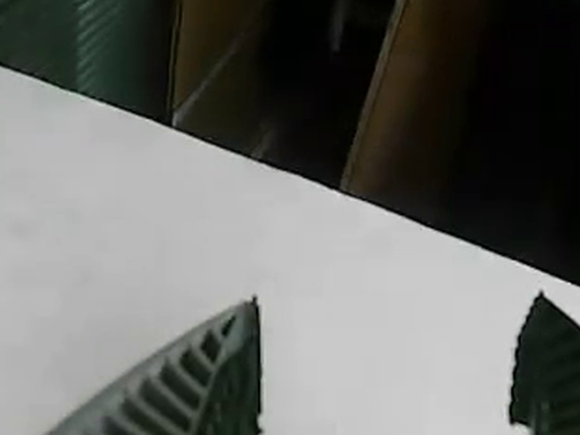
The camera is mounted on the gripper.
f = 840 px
Query: I want to know how far pixel (491, 430) is from the camera. I need it in metres. Just the number.
Result: 0.475
Query: I want to know how far pixel (276, 207) is from the camera. I need it in metres. Just the number.
Result: 0.528
Query: I want to know how far pixel (248, 197) is from the camera. I need it in metres. Just the number.
Result: 0.527
Query: I want to know how far pixel (290, 263) is from the camera. I need it in metres. Just the number.
Result: 0.507
Query: I want to know how far pixel (255, 263) is from the camera. I need it in metres. Just the number.
Result: 0.501
Query: I want to know how far pixel (309, 138) is from the camera. I need it in metres. Just the number.
Result: 1.602
Query: Estimate how far from the lens pixel (17, 352) is. I need it in metres. Just the number.
Result: 0.434
